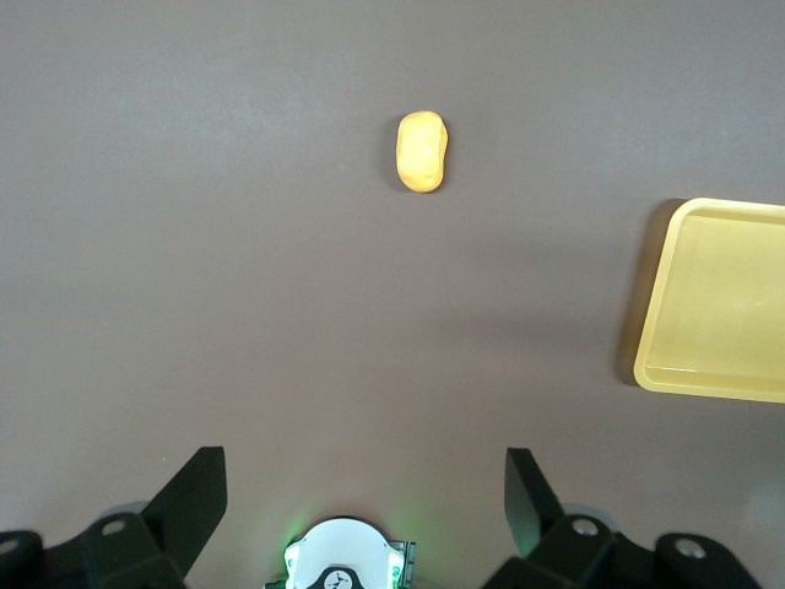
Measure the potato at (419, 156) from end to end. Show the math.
Physical size ~ 9.1 cm
Endpoints: (416, 192), (425, 111)
Apparent size = sqrt((425 - 416)**2 + (192 - 111)**2) = 81 px
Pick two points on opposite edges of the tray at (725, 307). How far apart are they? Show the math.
Physical size ~ 26.4 cm
Endpoints: (707, 395), (725, 201)
Apparent size = sqrt((725 - 707)**2 + (395 - 201)**2) = 195 px
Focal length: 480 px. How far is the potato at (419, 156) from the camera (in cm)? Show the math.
Distance = focal length * physical size / apparent size = 480 * 9.1 / 81 = 53.9 cm
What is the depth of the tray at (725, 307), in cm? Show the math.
Distance = focal length * physical size / apparent size = 480 * 26.4 / 195 = 65.0 cm
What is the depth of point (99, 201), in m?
0.619
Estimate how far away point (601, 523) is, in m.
0.107
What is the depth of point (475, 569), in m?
0.752
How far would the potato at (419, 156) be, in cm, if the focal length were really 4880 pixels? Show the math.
Distance = focal length * physical size / apparent size = 4880 * 9.1 / 81 = 548.2 cm
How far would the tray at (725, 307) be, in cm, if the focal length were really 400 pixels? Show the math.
Distance = focal length * physical size / apparent size = 400 * 26.4 / 195 = 54.2 cm
